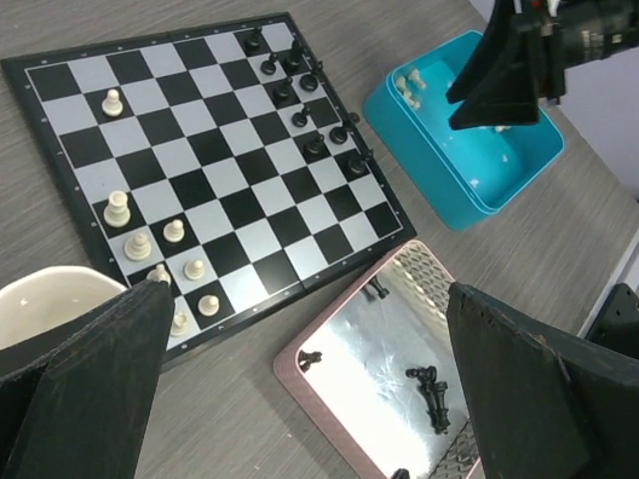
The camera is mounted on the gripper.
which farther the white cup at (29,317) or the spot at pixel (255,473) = The spot at pixel (255,473)
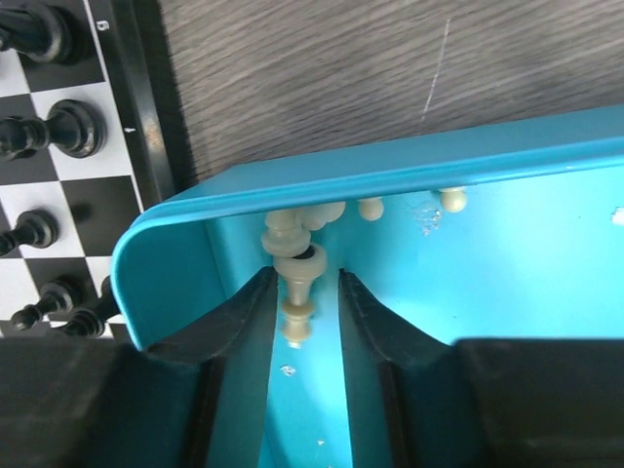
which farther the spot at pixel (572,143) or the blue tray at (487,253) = The blue tray at (487,253)
